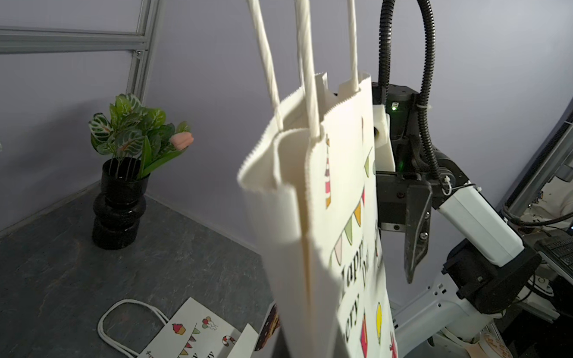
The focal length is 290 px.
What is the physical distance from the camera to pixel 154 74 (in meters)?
0.792

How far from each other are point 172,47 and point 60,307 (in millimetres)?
581

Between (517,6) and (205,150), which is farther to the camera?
(205,150)

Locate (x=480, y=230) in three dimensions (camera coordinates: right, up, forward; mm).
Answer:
(276, -67, 407)

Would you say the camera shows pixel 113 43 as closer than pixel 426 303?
No

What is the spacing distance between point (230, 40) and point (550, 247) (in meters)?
0.866

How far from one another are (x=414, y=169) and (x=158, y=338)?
546 millimetres

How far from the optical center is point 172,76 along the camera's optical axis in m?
0.780

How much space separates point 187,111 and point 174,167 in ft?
0.535

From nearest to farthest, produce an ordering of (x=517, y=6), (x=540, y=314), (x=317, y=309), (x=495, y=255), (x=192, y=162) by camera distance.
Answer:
(x=317, y=309) < (x=495, y=255) < (x=517, y=6) < (x=192, y=162) < (x=540, y=314)

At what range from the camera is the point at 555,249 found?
0.638 m

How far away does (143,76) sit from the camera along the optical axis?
793 millimetres

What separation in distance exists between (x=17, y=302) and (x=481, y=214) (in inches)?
30.21

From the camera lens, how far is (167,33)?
2.441ft

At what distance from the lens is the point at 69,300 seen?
58.6 cm

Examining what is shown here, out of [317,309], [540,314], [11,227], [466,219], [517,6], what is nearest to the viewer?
[317,309]

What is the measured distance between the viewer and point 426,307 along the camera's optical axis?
514 millimetres

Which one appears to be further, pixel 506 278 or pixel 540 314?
pixel 540 314

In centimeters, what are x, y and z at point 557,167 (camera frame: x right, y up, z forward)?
(62.0, 2.6, 63.2)

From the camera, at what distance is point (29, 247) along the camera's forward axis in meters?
0.635

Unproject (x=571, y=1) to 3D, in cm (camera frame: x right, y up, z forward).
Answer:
(58.7, 34.2, 53.3)

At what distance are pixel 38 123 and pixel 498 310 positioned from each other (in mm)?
910

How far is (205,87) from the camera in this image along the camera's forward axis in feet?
2.510
